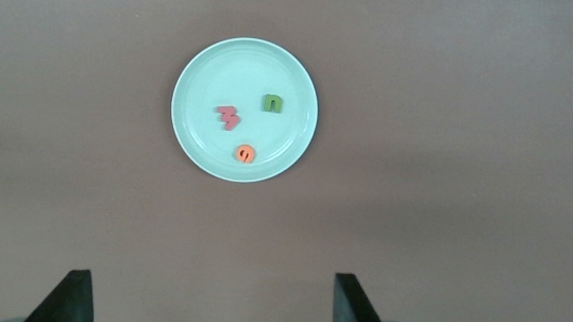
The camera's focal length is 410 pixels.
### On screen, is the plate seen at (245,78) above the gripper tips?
Yes

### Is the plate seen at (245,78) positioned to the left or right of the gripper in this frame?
Right

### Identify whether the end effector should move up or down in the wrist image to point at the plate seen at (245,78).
Up

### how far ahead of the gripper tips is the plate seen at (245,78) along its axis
418 mm

